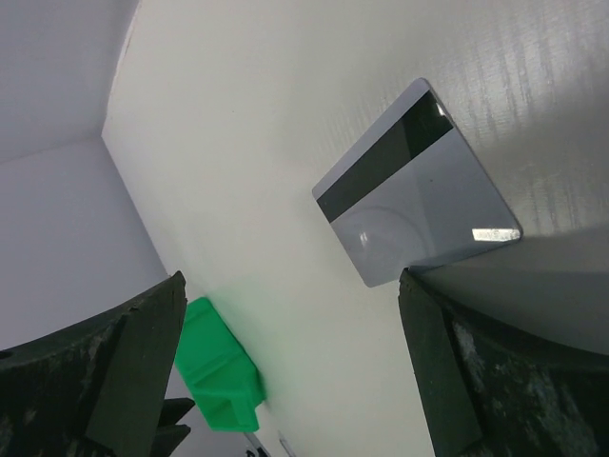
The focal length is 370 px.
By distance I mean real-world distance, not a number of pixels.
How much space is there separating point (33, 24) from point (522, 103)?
1.132 ft

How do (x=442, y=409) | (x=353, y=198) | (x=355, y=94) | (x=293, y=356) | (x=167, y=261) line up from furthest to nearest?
1. (x=167, y=261)
2. (x=293, y=356)
3. (x=353, y=198)
4. (x=355, y=94)
5. (x=442, y=409)

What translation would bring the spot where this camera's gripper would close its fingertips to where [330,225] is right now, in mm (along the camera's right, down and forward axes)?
(17, -22, 29)

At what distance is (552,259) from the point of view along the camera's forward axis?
0.096 meters

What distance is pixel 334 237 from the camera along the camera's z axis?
0.591 feet

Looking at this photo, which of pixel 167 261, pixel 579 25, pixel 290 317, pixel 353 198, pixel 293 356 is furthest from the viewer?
pixel 167 261

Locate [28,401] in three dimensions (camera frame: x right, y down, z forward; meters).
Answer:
(-0.049, 0.030, 0.065)

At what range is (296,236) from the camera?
8.40 inches

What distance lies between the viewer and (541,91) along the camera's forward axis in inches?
3.20

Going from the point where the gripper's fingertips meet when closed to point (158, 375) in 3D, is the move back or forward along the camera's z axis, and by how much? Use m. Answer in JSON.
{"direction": "back", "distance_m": 0.030}

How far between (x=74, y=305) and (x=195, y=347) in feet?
1.627

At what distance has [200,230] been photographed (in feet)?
1.311

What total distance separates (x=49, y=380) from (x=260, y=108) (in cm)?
14.7

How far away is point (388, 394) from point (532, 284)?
0.126 metres

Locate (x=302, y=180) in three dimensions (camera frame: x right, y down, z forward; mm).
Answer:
(-2, -24, 181)

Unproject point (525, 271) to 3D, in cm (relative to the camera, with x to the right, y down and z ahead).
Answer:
(6.1, 1.2, 10.4)

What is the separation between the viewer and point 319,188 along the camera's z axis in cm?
17.1

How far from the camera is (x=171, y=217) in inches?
19.74

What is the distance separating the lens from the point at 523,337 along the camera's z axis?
0.268 ft

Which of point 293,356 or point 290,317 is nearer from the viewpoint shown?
point 290,317

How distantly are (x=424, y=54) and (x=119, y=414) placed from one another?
0.407ft

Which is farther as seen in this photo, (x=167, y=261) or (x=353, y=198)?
(x=167, y=261)

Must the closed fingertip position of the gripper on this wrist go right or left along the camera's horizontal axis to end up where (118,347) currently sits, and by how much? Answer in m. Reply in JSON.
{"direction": "left", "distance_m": 0.042}

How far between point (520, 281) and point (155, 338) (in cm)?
11.1

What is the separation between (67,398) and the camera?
0.075m

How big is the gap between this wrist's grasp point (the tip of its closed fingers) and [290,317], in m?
0.140

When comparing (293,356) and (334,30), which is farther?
(293,356)
